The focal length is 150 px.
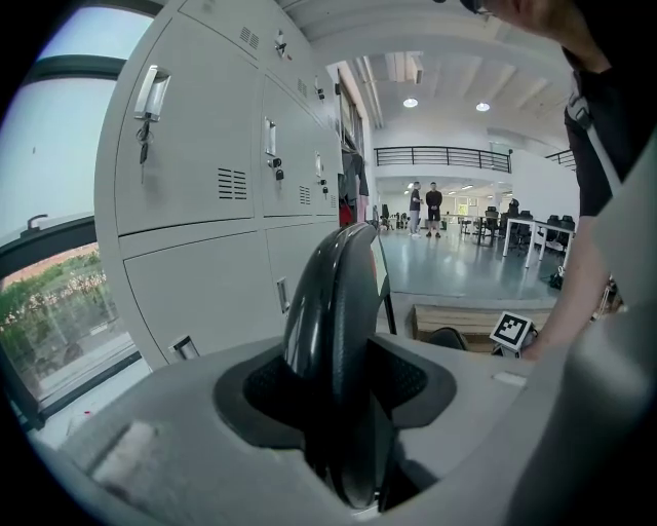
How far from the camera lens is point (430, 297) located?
1183 mm

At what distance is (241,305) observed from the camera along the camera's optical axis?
0.297 m

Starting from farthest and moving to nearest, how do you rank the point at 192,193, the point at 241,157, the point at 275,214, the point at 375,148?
the point at 375,148, the point at 275,214, the point at 241,157, the point at 192,193

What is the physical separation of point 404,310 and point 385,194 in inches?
253.32

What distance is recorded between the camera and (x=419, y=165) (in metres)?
5.464

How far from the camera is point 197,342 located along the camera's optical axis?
0.198m

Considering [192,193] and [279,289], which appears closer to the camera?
[192,193]

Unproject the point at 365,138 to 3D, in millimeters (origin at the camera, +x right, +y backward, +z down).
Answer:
(1286, -4954, -4512)

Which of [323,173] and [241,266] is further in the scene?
[323,173]

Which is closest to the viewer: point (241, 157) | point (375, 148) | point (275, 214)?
point (241, 157)

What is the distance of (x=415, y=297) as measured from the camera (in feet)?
4.064

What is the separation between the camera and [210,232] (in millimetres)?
228

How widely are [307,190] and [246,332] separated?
479mm

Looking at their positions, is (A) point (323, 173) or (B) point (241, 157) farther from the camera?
(A) point (323, 173)

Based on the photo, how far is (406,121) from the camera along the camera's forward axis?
195.89 inches

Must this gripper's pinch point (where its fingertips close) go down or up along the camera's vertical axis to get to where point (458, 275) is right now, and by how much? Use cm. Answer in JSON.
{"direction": "down", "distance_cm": 15.9}

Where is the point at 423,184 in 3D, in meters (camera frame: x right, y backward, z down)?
(3.972, -5.815, -3.178)

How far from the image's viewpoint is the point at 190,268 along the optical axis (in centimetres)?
19.6

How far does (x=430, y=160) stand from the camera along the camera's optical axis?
5225 millimetres

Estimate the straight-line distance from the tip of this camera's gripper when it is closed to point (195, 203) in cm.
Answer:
28.0

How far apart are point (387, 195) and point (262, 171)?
7.191 m

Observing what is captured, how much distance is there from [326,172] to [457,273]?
6.114 feet

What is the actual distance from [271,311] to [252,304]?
0.078m

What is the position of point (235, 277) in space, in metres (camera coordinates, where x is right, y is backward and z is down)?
(-0.194, -0.282, 0.041)

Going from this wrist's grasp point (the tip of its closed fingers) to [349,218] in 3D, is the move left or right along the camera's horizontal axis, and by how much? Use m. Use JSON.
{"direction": "right", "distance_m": 0.153}

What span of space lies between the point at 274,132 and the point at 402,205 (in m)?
7.071

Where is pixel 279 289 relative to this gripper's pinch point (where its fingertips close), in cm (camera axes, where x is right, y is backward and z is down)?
(-15.4, -30.7, 3.5)
